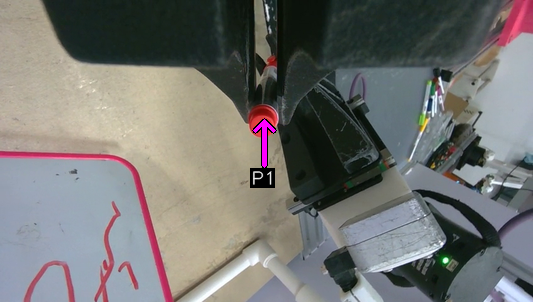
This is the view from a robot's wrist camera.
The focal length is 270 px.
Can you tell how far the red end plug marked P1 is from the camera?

~0.096 metres

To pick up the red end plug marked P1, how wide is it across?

~0.010 metres

